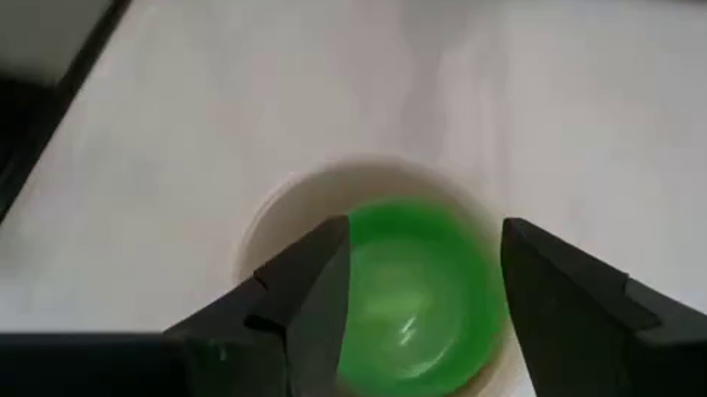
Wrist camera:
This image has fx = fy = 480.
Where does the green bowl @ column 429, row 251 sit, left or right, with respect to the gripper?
Right, that's it.
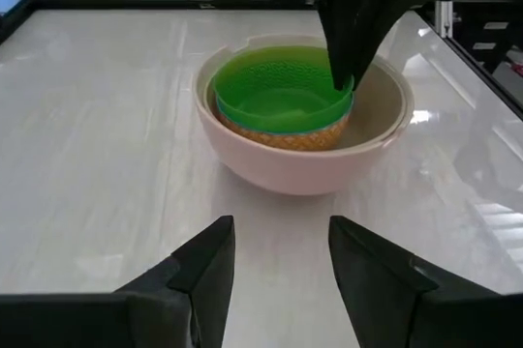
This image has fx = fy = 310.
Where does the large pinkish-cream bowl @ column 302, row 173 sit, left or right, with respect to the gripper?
Right, that's it.
